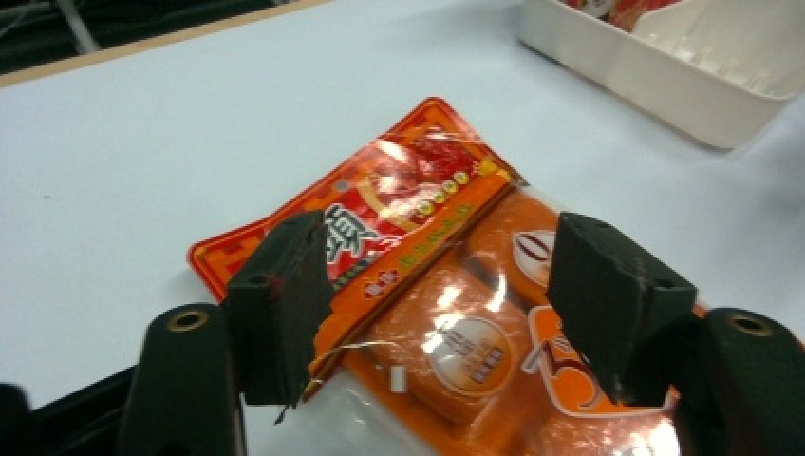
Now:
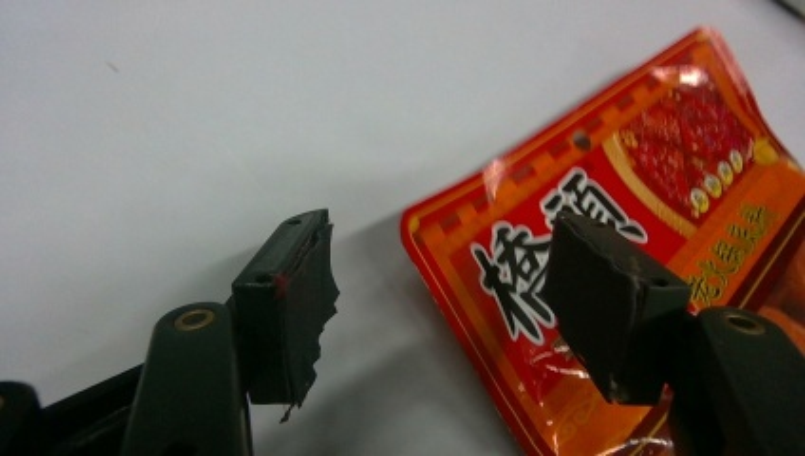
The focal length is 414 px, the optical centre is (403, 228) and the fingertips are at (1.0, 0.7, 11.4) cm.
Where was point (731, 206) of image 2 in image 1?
[450, 207]
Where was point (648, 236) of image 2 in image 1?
[381, 236]
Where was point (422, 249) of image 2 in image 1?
[202, 264]
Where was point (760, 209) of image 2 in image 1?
[467, 206]
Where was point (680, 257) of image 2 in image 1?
[404, 245]
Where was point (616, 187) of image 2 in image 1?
[362, 210]
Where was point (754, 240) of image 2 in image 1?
[455, 226]
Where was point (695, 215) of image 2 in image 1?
[420, 217]
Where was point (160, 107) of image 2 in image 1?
[75, 214]
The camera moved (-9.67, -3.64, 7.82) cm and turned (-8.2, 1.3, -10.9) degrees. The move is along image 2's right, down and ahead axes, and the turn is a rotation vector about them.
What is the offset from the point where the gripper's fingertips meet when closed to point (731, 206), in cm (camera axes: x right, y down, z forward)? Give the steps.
Match in image 1: (450, 207)
Lens distortion: small
Corrected for the turn = (450, 207) rotated by (8.2, -1.3, 10.9) degrees = (450, 156)
Shift in x = 450 - 731 = -281 px
Pixels from centre = 450 - 403 = 47 px
Depth = (focal length * move right - pixels from centre * move ahead) / shift = (414 * (-9.67) - 47 * 7.82) / (-281) = (-4003.38 - 367.54) / (-281) = -4370.92 / (-281) = 15.6 cm
Right of the camera ~ 12.5 cm
Down from the camera ~ -0.9 cm
From the fingertips = (right, down, depth) - fingertips = (12.5, -0.9, 15.6) - (1.0, 0.7, 11.4) = (11.5, -1.6, 4.2) cm
Would the fingertips close on that exact spot? no
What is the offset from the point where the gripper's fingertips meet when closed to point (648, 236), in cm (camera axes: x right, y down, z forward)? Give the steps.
Match in image 1: (381, 236)
Lens distortion: small
Corrected for the turn = (381, 236) rotated by (8.2, -1.3, 10.9) degrees = (376, 172)
Shift in x = 376 - 648 = -272 px
Pixels from centre = 376 - 403 = -27 px
Depth = (focal length * move right - pixels from centre * move ahead) / shift = (414 * (-9.67) - (-27) * 7.82) / (-272) = (-4003.38 - (-211.14)) / (-272) = -3792.24 / (-272) = 13.9 cm
Right of the camera = (x - centre x) * depth / focal length = (648 - 403) * 13.9 / 414 = 8.2 cm
Down from the camera = (y - centre y) * depth / focal length = (236 - 228) * 13.9 / 414 = 0.3 cm
From the fingertips = (right, down, depth) - fingertips = (8.2, 0.3, 13.9) - (1.0, 0.7, 11.4) = (7.2, -0.4, 2.5) cm
Would the fingertips close on that exact spot? no
